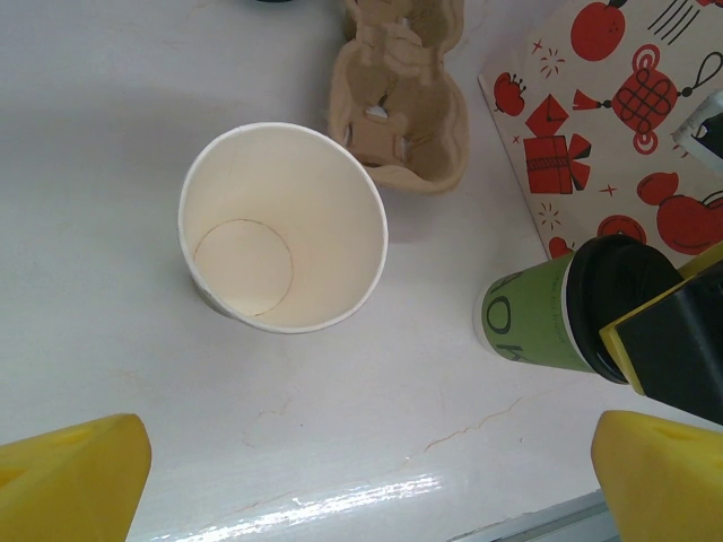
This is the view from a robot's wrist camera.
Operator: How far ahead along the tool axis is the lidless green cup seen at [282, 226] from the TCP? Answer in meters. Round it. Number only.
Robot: 0.19
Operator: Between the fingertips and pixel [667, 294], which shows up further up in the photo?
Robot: Pixel [667, 294].
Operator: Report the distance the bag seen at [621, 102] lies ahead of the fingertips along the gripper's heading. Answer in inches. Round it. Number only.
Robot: 9
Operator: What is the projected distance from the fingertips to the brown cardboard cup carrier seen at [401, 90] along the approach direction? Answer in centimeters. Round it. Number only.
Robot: 28
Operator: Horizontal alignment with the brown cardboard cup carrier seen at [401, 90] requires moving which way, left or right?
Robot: right
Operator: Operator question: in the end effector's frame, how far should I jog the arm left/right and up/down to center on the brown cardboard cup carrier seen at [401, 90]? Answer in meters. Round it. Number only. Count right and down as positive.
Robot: 0.03, -0.05
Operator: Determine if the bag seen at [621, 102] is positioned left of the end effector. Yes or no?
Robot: No.
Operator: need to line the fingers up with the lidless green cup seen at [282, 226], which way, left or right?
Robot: left
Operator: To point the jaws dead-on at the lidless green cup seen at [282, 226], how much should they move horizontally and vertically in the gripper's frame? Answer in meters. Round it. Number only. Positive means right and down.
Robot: -0.05, 0.02
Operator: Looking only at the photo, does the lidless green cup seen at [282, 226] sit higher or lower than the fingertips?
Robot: Higher.
